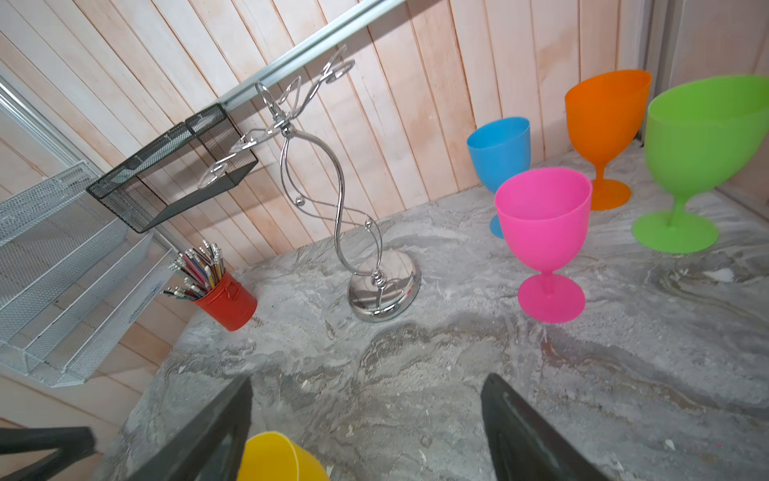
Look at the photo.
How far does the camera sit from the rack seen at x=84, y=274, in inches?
22.4 inches
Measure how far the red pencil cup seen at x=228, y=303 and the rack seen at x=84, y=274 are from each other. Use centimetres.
29.6 centimetres
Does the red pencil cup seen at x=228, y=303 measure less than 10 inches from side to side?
yes
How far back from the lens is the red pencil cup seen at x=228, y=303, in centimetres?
60.8 centimetres
